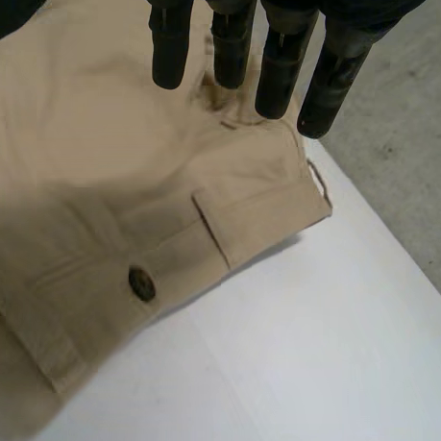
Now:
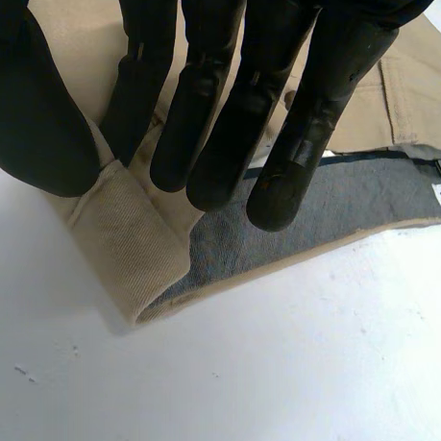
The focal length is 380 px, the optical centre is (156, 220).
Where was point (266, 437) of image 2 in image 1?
out of view
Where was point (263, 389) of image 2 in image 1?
out of view
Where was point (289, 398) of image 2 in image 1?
out of view
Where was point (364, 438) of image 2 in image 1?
out of view
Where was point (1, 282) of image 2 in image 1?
out of view
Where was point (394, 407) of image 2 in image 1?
out of view
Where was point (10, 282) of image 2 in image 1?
out of view
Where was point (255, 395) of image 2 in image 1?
out of view
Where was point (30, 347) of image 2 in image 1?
out of view
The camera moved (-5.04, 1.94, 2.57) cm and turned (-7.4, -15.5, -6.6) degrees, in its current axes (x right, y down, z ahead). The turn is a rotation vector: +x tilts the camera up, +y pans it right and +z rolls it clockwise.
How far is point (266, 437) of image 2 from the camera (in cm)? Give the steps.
In image 1: out of view, so can't triangulate
Depth: about 13.3 cm
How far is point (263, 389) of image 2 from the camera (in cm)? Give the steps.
In image 1: out of view, so can't triangulate
Depth: about 14.1 cm
